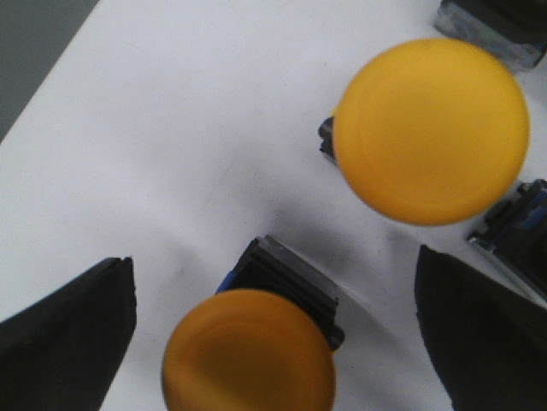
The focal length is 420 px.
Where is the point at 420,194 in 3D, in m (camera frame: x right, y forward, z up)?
(0.029, 0.084, -0.002)

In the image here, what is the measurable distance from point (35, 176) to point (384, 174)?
0.150m

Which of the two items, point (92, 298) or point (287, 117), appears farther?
point (287, 117)

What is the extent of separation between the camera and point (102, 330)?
87 millimetres

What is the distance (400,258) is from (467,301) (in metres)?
0.074

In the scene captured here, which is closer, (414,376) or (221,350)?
(221,350)

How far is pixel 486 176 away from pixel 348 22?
9.8 cm

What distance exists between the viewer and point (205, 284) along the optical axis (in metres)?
0.168

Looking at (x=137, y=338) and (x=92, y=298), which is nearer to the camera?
(x=92, y=298)

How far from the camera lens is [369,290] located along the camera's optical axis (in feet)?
0.527

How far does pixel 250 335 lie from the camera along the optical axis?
0.089m

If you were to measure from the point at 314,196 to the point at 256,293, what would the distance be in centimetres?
7.4

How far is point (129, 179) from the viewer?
0.170m

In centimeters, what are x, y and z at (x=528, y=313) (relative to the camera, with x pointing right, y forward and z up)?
(4.4, 7.4, -2.2)

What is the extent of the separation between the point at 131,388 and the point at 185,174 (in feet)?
0.295

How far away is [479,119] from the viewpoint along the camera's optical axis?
0.272ft

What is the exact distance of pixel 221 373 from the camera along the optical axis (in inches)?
3.50

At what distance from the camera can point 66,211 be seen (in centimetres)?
17.3

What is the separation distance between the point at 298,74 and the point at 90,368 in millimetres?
121

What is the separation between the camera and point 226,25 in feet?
0.540

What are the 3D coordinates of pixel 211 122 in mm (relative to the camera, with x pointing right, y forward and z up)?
(-25, 166, 25)
